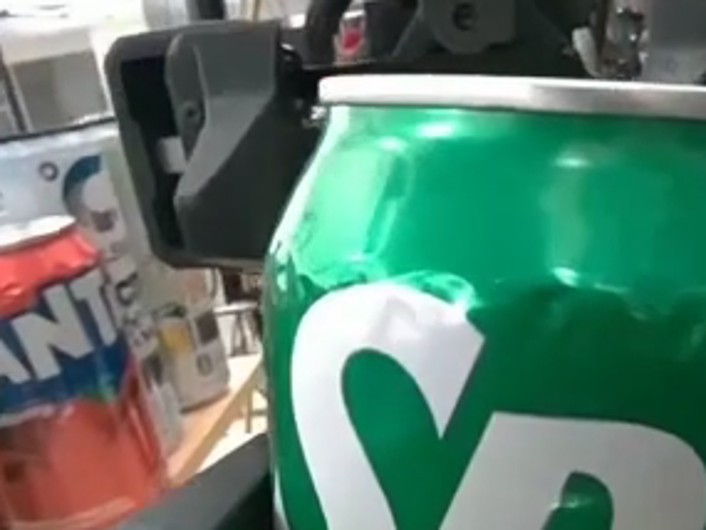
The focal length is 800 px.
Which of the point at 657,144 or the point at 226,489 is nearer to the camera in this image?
the point at 657,144

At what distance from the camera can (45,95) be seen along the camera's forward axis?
4.817 meters

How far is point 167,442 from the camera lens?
0.384 metres

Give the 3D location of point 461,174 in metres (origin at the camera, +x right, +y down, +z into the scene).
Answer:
(0.009, -0.007, 0.066)

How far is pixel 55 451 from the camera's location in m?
0.309

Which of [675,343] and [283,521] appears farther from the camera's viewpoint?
[283,521]

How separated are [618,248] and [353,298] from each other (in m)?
0.022

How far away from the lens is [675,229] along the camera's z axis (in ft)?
0.203

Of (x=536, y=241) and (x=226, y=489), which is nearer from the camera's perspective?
(x=536, y=241)

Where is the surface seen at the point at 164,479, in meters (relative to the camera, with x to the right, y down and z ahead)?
(-0.078, 0.091, 0.345)

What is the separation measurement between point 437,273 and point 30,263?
26.7cm

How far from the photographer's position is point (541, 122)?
65 mm

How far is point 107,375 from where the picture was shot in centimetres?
31.7

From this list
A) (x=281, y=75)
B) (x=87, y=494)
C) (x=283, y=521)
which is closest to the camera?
(x=283, y=521)

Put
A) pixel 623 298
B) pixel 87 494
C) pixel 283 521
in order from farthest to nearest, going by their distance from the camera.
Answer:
pixel 87 494, pixel 283 521, pixel 623 298

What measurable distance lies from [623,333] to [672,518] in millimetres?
18

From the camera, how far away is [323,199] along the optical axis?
7.5 cm

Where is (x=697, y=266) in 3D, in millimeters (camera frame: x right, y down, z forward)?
(28, 0, 61)

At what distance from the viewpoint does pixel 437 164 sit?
68 millimetres

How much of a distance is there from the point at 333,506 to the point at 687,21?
0.131 metres

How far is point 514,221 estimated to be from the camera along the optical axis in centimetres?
6.4
